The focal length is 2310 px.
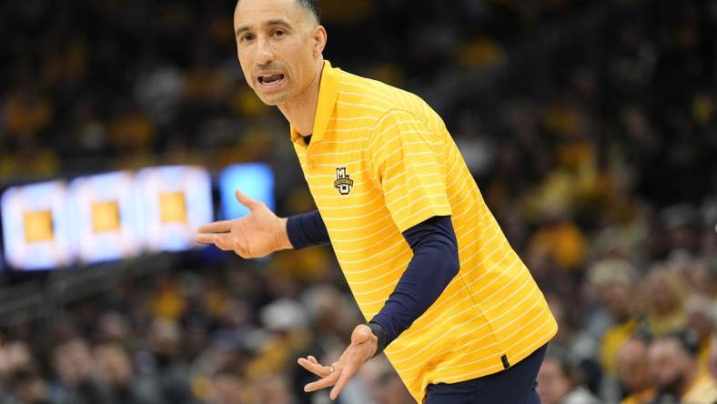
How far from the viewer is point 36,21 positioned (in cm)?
3216

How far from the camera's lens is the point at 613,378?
14344 millimetres

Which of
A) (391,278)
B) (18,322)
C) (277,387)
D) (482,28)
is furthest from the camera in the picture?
(482,28)

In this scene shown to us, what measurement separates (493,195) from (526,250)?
326cm

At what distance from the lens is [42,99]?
97.2ft

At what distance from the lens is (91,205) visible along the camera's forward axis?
2297cm

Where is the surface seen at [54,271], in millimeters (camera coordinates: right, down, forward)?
(-2969, 679, 22531)

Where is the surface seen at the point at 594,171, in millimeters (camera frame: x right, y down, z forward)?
(2312, -298, 22609)

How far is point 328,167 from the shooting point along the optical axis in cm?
626

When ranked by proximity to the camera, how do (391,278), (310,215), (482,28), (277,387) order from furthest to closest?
(482,28)
(277,387)
(310,215)
(391,278)

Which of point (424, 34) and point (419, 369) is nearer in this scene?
point (419, 369)

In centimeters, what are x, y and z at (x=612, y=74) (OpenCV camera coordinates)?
(275, -138, 2500)

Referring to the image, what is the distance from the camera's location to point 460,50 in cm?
2928

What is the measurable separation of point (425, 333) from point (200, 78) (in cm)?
2440

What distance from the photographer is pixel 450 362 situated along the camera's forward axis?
6293mm

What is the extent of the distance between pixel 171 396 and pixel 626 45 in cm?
883

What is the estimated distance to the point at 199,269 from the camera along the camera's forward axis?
998 inches

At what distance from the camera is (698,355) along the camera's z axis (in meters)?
13.2

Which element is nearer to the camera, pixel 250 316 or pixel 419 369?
pixel 419 369

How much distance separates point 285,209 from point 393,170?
1935 centimetres

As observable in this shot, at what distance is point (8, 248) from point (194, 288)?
123 inches

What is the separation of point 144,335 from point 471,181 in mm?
14189

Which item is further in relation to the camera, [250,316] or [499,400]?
[250,316]
